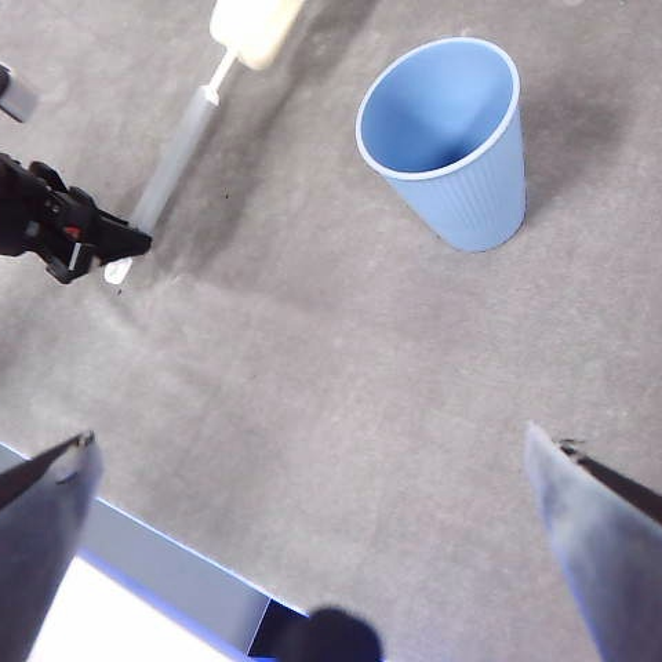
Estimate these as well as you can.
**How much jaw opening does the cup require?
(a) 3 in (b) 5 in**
(a)

